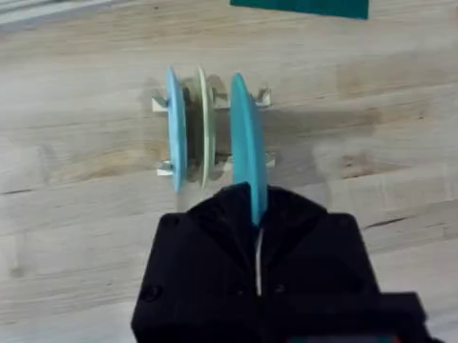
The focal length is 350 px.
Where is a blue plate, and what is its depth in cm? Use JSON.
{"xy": [176, 117], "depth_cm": 26.9}
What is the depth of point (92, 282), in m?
0.374
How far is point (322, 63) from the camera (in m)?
0.402
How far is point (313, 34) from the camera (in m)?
0.402
